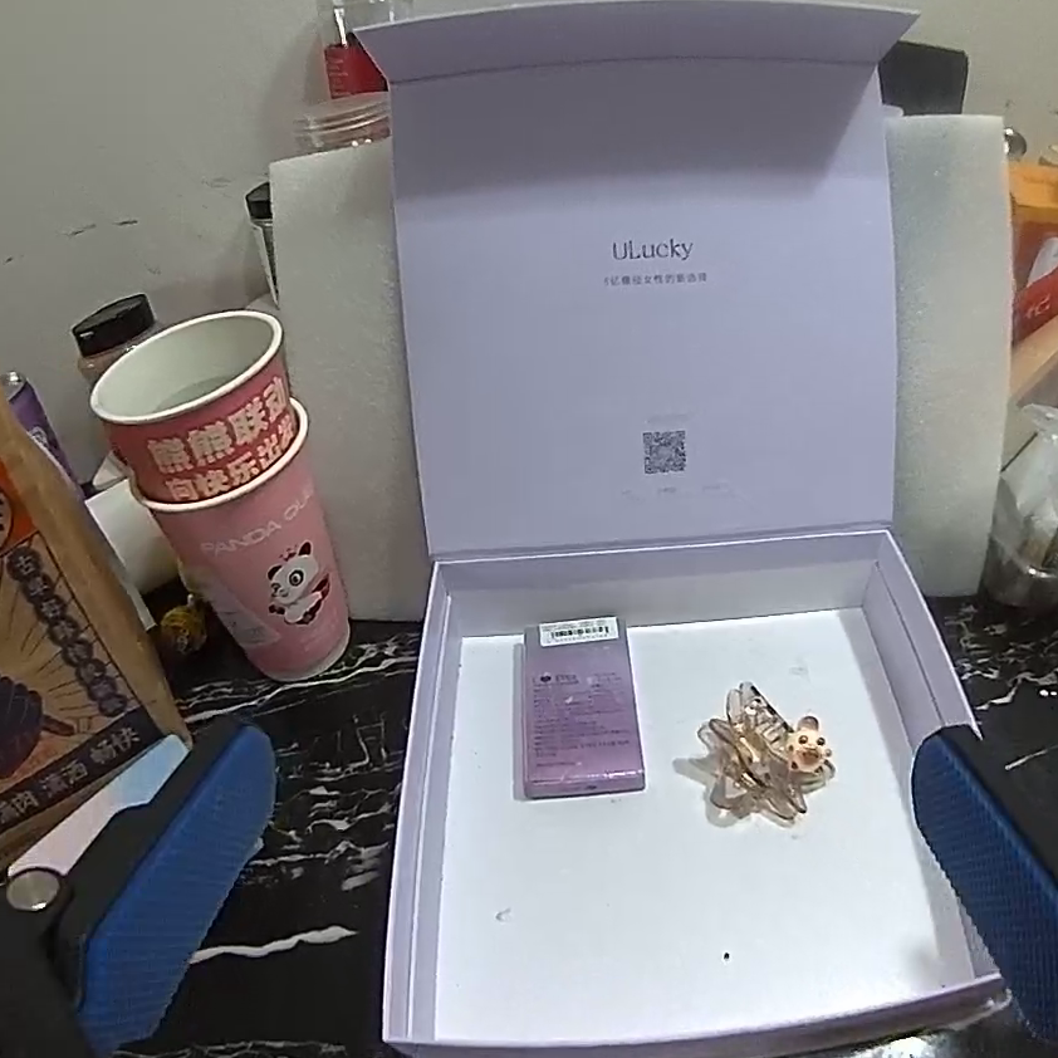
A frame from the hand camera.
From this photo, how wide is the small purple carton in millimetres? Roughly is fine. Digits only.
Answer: 56
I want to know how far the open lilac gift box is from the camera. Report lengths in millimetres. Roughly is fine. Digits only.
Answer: 327
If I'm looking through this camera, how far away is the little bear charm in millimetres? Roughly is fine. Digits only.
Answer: 306
